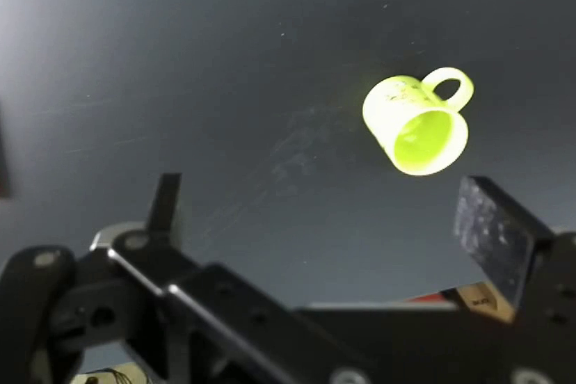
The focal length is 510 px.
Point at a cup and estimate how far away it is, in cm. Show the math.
Location: (430, 141)
Edges: (413, 77), (431, 173)
Size in pixels = √((431 - 413)² + (173 - 77)²) = 98 px
Actual size ≈ 11.7 cm
Depth = focal length × actual size / size in pixels = 510 × 11.7 / 98 = 60.9 cm
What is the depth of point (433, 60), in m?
0.63
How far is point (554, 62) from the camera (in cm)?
64.5
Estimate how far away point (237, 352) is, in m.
0.08
